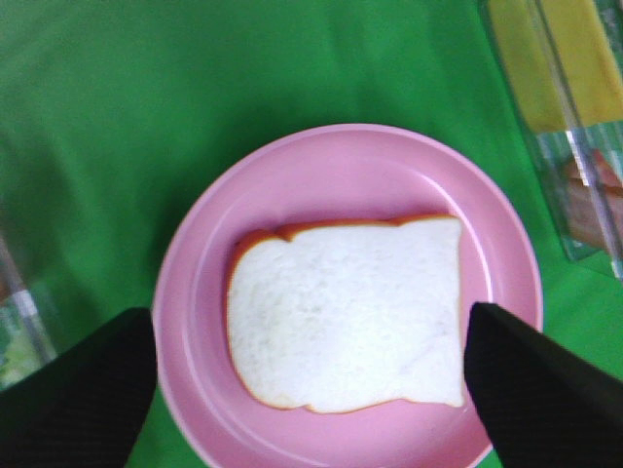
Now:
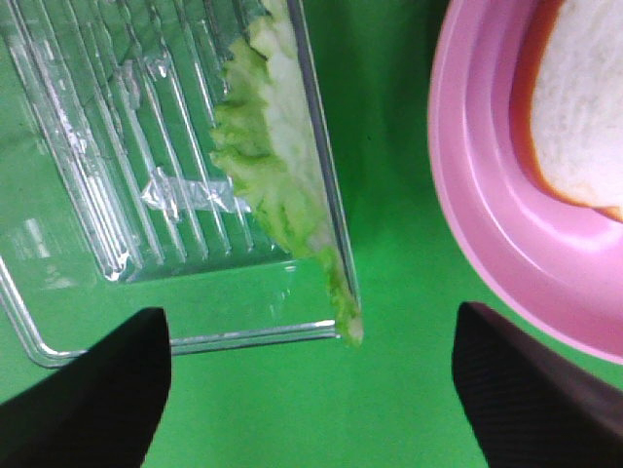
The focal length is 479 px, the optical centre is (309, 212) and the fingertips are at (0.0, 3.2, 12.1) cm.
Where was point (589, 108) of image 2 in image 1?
[266, 347]
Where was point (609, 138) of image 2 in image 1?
[285, 362]
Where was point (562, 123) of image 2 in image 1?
[254, 359]
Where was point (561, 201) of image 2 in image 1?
[274, 409]
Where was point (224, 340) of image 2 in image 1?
out of view
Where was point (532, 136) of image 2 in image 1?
[239, 372]
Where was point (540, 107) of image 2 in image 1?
[237, 352]
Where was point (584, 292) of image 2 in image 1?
out of view
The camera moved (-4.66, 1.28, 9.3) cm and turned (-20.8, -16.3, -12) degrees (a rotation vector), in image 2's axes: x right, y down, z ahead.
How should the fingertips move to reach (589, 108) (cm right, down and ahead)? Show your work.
Same point in image 1: (266, 347)
Lens distortion: small
Corrected for the turn = (266, 347) rotated by (20.8, 16.3, 12) degrees = (395, 173)
Shift in x = 395 - 589 = -194 px
Pixels from centre = 395 - 309 = 86 px
Depth = (focal length * move right - pixels from centre * move ahead) / shift = (479 * (-4.66) - 86 * 9.3) / (-194) = (-2232.14 - 799.8) / (-194) = -3031.94 / (-194) = 15.6 cm
Right of the camera = (x - centre x) * depth / focal length = (589 - 309) * 15.6 / 479 = 9.1 cm
Down from the camera = (y - centre y) * depth / focal length = (108 - 212) * 15.6 / 479 = -3.4 cm
Offset = (right, down, depth) - fingertips = (9.1, -3.4, 15.6) - (0.0, 3.2, 12.1) = (9.1, -6.6, 3.5) cm
Between the fingers? no
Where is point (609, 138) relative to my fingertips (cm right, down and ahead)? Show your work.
Same point in image 1: (285, 362)
Lens distortion: small
Corrected for the turn = (285, 362) rotated by (20.8, 16.3, 12) degrees = (410, 191)
Shift in x = 410 - 609 = -199 px
Pixels from centre = 410 - 309 = 101 px
Depth = (focal length * move right - pixels from centre * move ahead) / shift = (479 * (-4.66) - 101 * 9.3) / (-199) = (-2232.14 - 939.3) / (-199) = -3171.44 / (-199) = 15.9 cm
Right of the camera ~ 9.8 cm
Down from the camera ~ -2.4 cm
Offset = (right, down, depth) - fingertips = (9.8, -2.4, 15.9) - (0.0, 3.2, 12.1) = (9.8, -5.6, 3.8) cm
Between the fingers? no
